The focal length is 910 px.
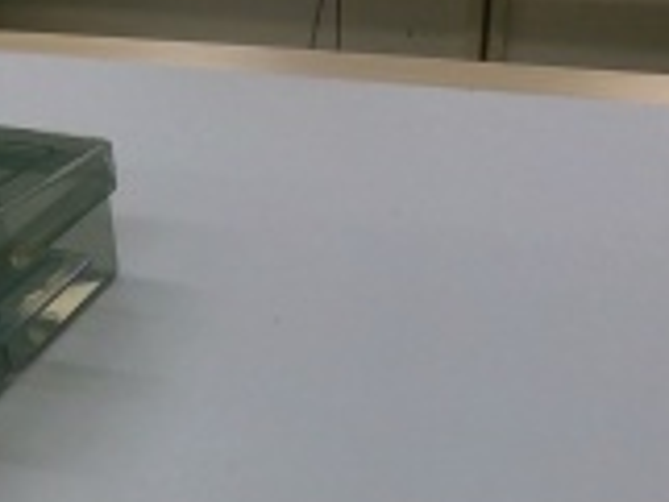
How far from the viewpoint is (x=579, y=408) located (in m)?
0.236

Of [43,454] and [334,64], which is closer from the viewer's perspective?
[43,454]

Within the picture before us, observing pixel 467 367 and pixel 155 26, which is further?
pixel 155 26

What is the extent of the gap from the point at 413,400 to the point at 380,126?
0.613 ft

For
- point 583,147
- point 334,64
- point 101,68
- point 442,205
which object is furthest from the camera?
point 334,64

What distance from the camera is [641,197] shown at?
33.9cm

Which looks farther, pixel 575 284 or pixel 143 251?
pixel 143 251

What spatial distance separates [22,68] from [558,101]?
0.907 feet

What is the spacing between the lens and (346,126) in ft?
1.319

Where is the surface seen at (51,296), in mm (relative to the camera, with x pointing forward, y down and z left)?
(242, 13, 78)

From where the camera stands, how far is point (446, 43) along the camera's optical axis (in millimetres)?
1581

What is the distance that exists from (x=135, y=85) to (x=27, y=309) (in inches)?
9.56

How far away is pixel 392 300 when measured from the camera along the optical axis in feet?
0.924

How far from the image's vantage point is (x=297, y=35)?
162.3 cm

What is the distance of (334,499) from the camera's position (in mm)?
207

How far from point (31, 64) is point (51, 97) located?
2.33 inches

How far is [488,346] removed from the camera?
0.259 metres

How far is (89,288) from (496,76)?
0.306 metres

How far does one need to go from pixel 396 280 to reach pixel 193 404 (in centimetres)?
8.4

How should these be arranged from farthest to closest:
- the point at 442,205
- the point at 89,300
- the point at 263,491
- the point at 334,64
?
the point at 334,64 > the point at 442,205 > the point at 89,300 > the point at 263,491

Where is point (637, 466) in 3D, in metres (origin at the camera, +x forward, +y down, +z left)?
(0.217, 0.051, -0.071)

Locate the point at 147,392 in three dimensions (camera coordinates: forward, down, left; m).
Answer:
(0.243, 0.039, 0.052)

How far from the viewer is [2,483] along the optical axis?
212mm
